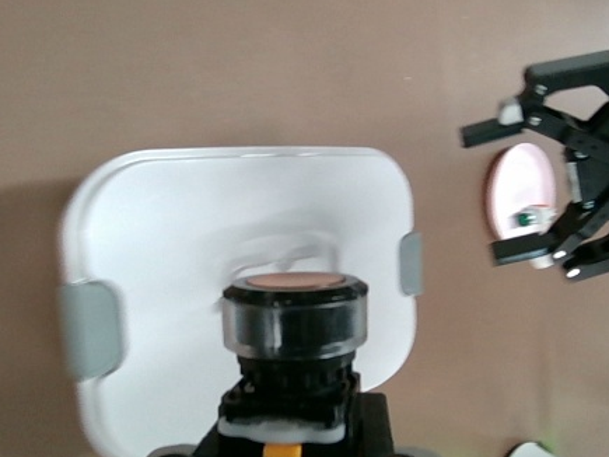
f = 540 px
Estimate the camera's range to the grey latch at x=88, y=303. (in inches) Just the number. 14.1
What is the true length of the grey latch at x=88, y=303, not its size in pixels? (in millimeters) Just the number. 64
